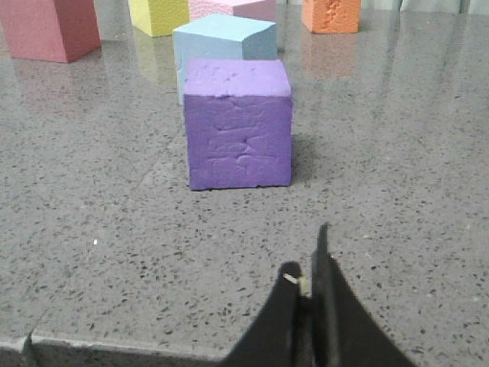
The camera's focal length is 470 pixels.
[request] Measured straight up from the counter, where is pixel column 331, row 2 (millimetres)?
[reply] 37 mm
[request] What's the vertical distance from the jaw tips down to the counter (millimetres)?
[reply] 66 mm
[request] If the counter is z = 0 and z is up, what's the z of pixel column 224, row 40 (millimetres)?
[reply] 58 mm
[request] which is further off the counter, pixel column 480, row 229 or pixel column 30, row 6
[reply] pixel column 30, row 6
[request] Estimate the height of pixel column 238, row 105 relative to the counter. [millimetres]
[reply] 53 mm
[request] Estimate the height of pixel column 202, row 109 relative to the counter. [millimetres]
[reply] 51 mm
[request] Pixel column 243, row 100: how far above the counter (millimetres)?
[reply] 55 mm
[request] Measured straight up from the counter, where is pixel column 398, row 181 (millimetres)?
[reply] 0 mm
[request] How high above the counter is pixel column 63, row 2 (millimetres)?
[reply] 54 mm
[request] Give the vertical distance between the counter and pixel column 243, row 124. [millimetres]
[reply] 42 mm
